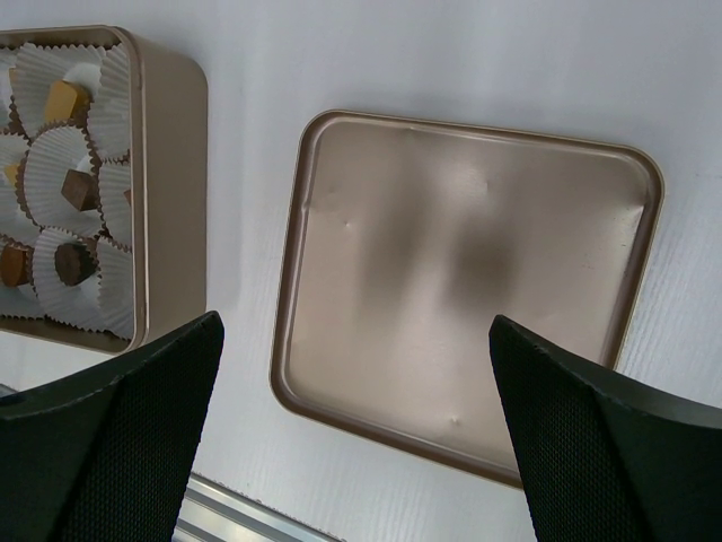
Gust hitting the white paper cup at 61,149 on its outward-facing side: would it move right or left in the photo?
Answer: right
Suppose someone nudged the brown chocolate at 76,265 closer to the gripper. In the camera's view, would it shift right or left?
Answer: right
If the items were numbered upward starting from the bottom of the picture, which of the small dark chocolate at 14,259 or the white paper cup gets the smaller number?
Answer: the small dark chocolate
Swiping the brown chocolate at 76,265 toward the gripper: left or right, from the camera's view?
Answer: right
Would the right arm have the shorter reach to the white paper cup, if arms stood at the photo's left and right edges?
Answer: no
